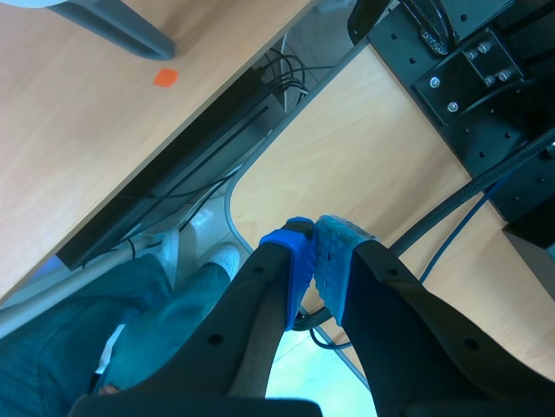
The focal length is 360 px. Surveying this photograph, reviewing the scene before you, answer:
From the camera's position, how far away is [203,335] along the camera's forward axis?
69 mm

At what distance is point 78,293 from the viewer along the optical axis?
3.092ft

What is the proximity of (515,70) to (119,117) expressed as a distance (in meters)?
0.398

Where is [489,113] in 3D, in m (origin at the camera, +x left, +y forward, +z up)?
(-0.212, 0.355, 0.095)

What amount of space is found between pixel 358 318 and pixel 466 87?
1.067ft

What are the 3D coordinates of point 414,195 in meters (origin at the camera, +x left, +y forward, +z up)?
(-0.148, 0.383, 0.014)

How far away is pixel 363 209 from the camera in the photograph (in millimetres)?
391

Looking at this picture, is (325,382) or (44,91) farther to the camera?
(325,382)

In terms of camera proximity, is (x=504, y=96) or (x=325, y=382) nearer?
(x=504, y=96)

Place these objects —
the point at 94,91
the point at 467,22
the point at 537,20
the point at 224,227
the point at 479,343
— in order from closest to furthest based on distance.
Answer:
the point at 479,343
the point at 537,20
the point at 467,22
the point at 94,91
the point at 224,227

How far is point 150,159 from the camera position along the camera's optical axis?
0.433 meters

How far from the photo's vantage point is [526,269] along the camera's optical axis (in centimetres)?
38.6

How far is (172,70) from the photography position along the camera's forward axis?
400mm

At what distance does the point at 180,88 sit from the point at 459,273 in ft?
1.228

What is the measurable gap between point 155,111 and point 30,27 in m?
0.164

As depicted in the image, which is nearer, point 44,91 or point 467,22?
point 467,22

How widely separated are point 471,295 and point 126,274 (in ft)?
3.039

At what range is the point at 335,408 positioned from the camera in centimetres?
124.1

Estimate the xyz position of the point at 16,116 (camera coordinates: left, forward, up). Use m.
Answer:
(0.308, 0.425, 0.109)

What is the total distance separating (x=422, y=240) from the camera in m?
0.389

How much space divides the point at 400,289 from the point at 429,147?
331 mm

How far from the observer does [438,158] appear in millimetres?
375

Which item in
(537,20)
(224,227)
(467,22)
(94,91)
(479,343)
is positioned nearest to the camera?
(479,343)
